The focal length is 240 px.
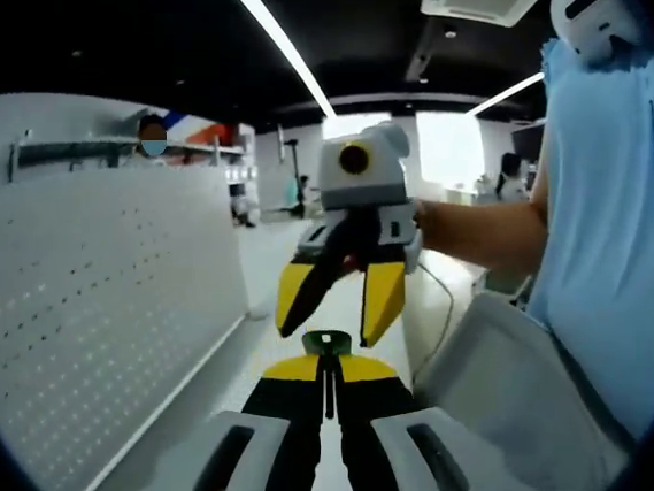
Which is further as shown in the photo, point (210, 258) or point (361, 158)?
point (210, 258)

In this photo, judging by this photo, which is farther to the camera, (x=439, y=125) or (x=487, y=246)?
(x=439, y=125)

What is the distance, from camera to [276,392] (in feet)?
0.239

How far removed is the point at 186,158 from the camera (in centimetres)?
300.5

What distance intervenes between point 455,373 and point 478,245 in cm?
17.0

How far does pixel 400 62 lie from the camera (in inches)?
110.98

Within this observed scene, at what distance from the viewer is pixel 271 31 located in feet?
5.070

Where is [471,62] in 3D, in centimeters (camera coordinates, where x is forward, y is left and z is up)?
(236.8, -217.6, 269.0)

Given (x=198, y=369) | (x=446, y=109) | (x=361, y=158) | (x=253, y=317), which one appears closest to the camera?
(x=361, y=158)

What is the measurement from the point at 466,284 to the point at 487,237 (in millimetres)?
2248

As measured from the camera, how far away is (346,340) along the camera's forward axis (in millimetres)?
118

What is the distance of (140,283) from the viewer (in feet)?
0.909

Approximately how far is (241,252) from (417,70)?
12.287 ft

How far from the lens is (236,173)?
4.066 metres

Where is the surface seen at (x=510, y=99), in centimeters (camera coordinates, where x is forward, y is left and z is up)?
(322.3, -378.2, 293.5)

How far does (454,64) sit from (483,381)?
4.114m

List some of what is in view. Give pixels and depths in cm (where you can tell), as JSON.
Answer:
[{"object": "forearm", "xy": [482, 234], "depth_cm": 26.0}, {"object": "white perforated mounting plate", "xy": [91, 302]}, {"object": "light blue shirt", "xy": [608, 188]}]

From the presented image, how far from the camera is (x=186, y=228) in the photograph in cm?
38.6
